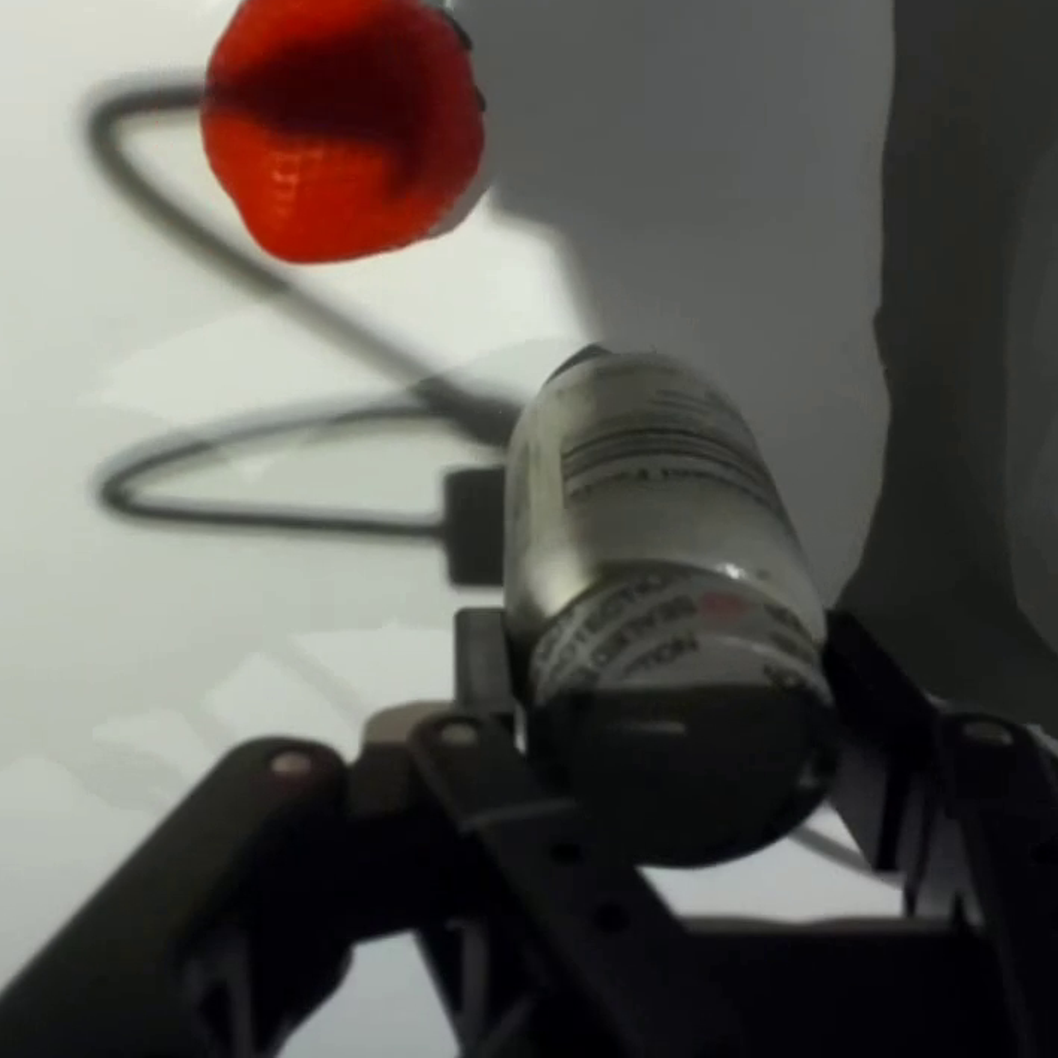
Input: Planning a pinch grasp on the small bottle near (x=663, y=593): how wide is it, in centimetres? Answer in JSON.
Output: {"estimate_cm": 3.9}
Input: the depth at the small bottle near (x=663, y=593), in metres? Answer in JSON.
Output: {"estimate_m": 0.131}
